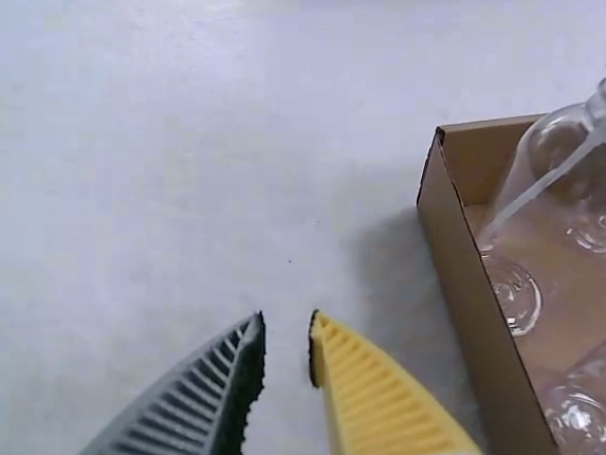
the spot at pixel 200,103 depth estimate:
10.7 in
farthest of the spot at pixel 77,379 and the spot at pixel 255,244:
The spot at pixel 255,244
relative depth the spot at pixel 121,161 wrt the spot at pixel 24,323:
1.9 in
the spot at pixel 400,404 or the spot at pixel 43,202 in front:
The spot at pixel 400,404
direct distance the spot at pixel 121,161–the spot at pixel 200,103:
2.2 in
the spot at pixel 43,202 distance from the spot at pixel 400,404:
8.2 in
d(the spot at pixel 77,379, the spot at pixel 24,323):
1.4 in
